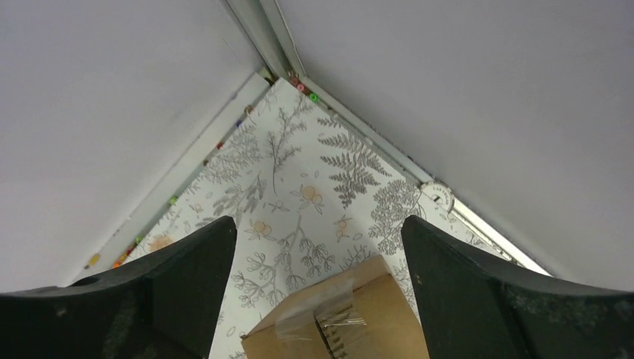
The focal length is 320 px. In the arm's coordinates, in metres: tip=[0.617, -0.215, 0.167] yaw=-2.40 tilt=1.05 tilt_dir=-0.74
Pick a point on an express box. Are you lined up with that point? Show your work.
Express box: at (351, 322)
Going straight down, the gripper lands at: (344, 229)
Gap right in the image ~ 0.013 m
Gap up in the image ~ -0.051 m
Image right, in the arm's axes = (cos(yaw), sin(yaw)) = (cos(-2.40), sin(-2.40)) = (-0.737, -0.675)
Image up, in the arm's axes = (-sin(yaw), cos(yaw)) = (0.675, -0.737)
Move = gap right * image right + gap up * image up = 0.013 * (-0.737, -0.675) + (-0.051) * (0.675, -0.737) = (-0.044, 0.029) m
Target = tip + move = (0.617, -0.215) + (-0.044, 0.029) = (0.573, -0.186) m
Length of the move = sqrt((-0.044)**2 + 0.029**2) = 0.053 m
Lined up (within 0.02 m)? 0.053 >= 0.02, so no
